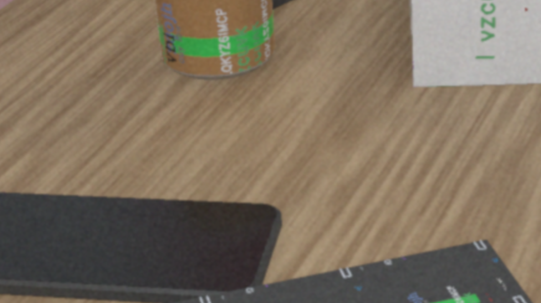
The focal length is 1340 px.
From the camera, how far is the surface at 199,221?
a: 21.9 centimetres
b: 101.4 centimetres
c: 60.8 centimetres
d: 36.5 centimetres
c
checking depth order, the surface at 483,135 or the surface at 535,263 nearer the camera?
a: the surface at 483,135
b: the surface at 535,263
b
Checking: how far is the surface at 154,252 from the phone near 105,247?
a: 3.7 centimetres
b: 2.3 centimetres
b
